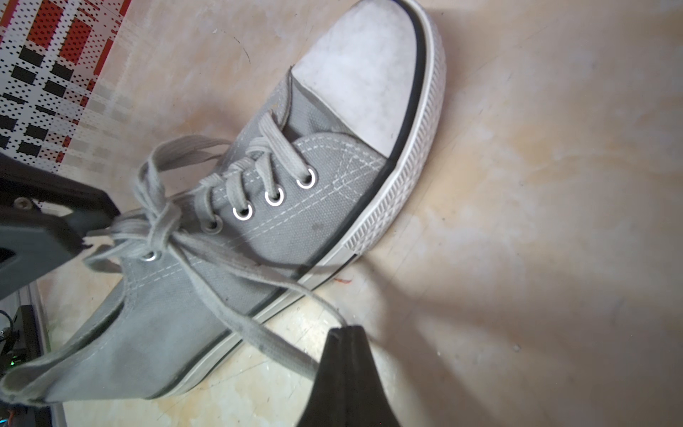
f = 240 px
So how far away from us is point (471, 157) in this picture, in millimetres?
108 millimetres
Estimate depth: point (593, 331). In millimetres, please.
81 millimetres
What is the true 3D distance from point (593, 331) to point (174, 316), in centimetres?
17.1 centimetres
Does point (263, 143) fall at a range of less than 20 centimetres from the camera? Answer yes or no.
yes
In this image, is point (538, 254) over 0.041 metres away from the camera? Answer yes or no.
yes
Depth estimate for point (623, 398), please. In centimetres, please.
7.5 centimetres
